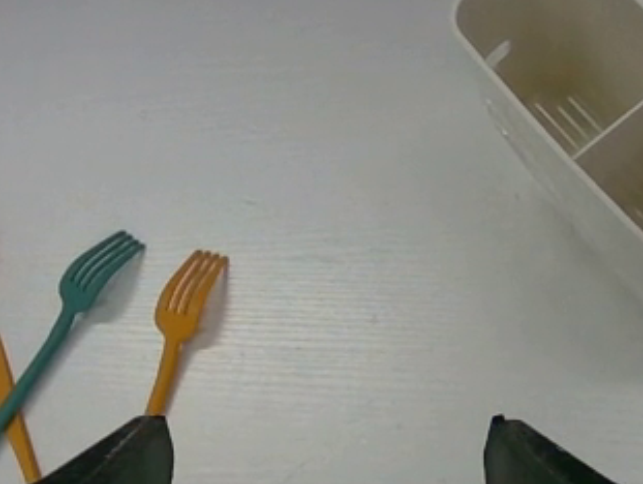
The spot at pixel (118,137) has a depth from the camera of 44 cm.
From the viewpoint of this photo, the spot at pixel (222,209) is 41 cm away.
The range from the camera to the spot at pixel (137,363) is 40 cm.
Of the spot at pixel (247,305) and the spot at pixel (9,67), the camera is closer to the spot at pixel (247,305).
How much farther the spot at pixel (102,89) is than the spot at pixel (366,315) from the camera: 8 cm.
